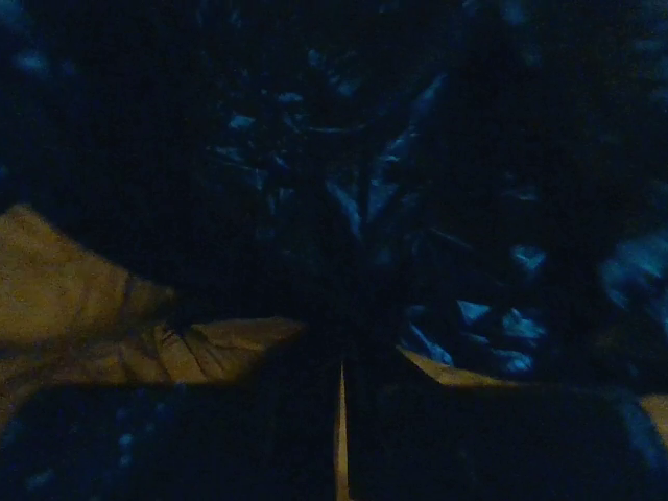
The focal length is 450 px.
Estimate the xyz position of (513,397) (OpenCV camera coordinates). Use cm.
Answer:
(1.4, 1.1, 3.4)

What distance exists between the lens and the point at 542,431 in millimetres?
32

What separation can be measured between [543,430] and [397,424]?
10mm

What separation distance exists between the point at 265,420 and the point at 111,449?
0.01 metres

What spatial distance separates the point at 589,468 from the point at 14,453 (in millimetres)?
40

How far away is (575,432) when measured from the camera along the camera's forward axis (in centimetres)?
3.1

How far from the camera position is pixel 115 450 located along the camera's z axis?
3.2 centimetres

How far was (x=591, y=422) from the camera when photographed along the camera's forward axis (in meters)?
0.03

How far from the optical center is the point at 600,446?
1.21 inches

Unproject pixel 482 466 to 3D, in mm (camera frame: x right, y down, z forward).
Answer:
(10, 15, 30)

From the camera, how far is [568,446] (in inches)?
1.22

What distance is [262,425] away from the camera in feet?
0.11

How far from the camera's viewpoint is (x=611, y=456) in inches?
1.19

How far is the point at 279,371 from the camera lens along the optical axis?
8.5cm

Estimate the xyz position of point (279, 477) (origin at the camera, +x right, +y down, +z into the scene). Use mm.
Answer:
(-5, 20, 40)
